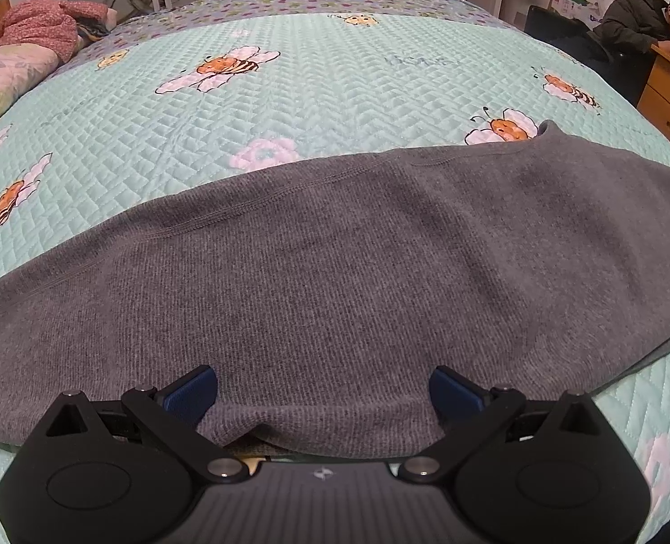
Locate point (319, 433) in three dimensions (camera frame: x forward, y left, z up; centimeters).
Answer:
(11.6, 0.5, -6.1)

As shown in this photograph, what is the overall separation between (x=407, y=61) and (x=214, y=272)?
16.16 inches

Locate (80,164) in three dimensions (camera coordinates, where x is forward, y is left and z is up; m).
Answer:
(0.260, 0.264, 0.117)

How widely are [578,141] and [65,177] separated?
1.568ft

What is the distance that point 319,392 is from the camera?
13.2 centimetres

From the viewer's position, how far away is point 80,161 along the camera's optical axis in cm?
26.5

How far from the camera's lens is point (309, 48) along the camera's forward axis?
16.59 inches

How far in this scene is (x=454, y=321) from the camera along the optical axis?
0.145 meters

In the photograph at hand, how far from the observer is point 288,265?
16.2 cm

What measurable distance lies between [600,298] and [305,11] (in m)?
0.864

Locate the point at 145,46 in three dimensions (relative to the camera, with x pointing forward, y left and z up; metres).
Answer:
(0.559, 0.438, 0.545)

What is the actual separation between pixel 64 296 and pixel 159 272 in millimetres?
72

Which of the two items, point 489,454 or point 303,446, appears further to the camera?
point 303,446

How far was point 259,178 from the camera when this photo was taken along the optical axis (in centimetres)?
18.0

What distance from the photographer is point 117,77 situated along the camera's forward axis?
1.398 feet

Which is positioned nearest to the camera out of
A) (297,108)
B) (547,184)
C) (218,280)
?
(218,280)

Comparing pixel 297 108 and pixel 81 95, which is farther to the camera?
pixel 81 95

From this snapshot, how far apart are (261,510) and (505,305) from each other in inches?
5.57

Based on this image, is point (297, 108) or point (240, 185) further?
point (297, 108)

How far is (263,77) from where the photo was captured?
34.7 centimetres

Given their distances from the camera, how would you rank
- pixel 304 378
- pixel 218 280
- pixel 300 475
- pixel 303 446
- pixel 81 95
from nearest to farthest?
pixel 300 475, pixel 303 446, pixel 304 378, pixel 218 280, pixel 81 95

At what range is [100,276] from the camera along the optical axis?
0.158 m

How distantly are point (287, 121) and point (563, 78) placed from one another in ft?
1.903
